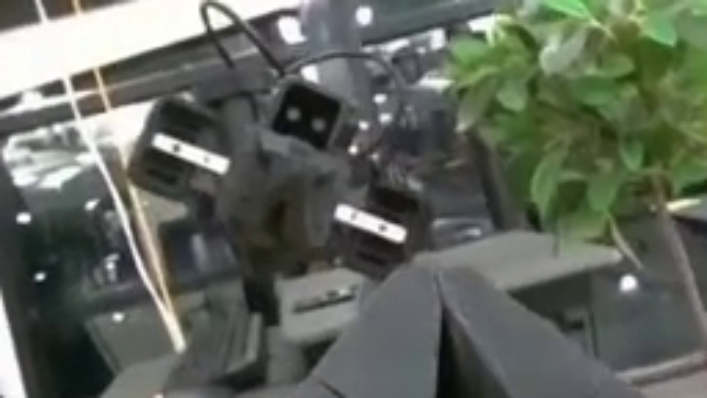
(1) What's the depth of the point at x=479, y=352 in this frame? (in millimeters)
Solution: 82 mm
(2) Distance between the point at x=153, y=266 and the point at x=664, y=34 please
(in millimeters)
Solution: 3448 mm
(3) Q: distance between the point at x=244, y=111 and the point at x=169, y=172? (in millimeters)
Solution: 91 mm
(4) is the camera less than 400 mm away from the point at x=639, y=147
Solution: nope
